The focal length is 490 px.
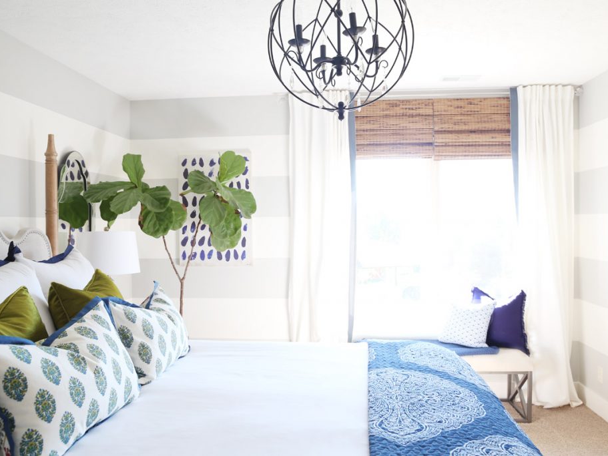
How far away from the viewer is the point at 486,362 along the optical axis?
3513mm

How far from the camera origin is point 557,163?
12.8 ft

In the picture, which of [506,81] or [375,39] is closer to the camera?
[375,39]

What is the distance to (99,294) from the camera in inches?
87.0

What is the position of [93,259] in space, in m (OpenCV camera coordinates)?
(-1.33, 0.20, 3.11)

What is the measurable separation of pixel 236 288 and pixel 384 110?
1.94 m

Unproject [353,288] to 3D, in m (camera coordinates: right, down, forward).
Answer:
(0.41, 0.50, 4.04)

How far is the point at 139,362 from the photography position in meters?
1.95

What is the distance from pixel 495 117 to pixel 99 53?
3.02m

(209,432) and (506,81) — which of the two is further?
(506,81)

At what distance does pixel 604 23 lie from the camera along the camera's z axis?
2732mm

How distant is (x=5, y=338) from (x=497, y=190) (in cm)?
371

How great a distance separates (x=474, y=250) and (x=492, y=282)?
0.30 m

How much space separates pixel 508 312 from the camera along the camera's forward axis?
365 cm

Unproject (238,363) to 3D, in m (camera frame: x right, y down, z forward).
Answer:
(-0.31, 0.64, 2.32)

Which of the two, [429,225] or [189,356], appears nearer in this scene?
[189,356]

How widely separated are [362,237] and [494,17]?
203 cm

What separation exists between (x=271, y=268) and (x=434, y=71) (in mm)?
2007

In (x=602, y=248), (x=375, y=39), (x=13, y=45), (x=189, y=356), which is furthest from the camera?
(x=602, y=248)

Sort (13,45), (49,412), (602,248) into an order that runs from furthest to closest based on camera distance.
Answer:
1. (602,248)
2. (13,45)
3. (49,412)

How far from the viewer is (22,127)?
117 inches

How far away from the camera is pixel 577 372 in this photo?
3.95 m

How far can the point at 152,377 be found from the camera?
199cm
